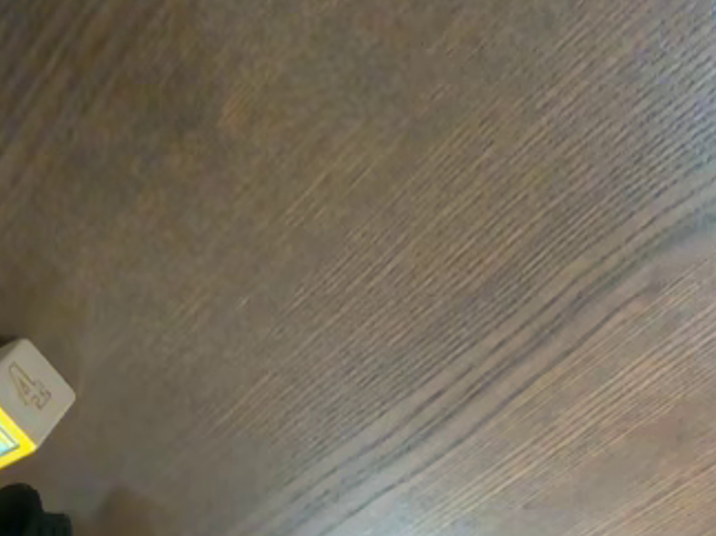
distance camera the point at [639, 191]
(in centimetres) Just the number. 21.8
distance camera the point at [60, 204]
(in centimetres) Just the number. 24.1
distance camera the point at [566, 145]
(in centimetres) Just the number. 21.4
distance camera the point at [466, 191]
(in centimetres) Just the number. 22.4
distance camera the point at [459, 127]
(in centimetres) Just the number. 21.5
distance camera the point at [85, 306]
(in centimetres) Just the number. 25.8
